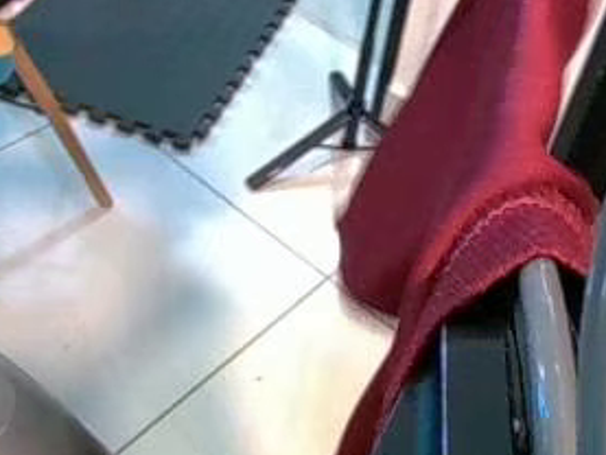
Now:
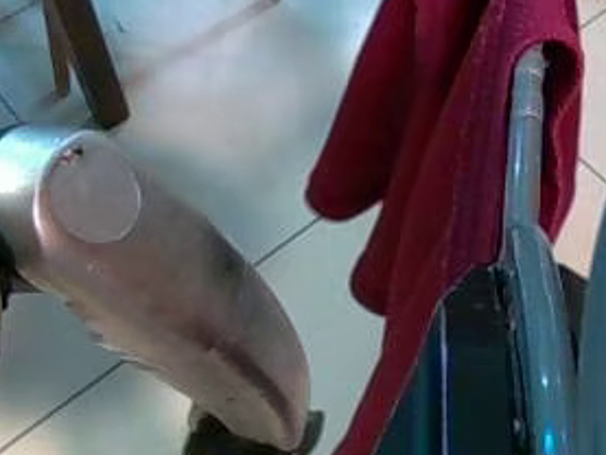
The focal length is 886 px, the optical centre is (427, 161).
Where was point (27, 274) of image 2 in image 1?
out of view
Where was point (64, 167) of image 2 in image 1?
out of view
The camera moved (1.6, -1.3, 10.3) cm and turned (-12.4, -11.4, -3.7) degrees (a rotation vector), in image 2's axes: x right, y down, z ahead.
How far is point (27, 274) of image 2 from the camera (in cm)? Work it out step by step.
Match in image 1: out of view, so can't triangulate
Depth by eye ~ 43.8 cm
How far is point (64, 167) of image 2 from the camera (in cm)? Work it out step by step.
Match in image 1: out of view, so can't triangulate
Depth by eye ~ 43.4 cm
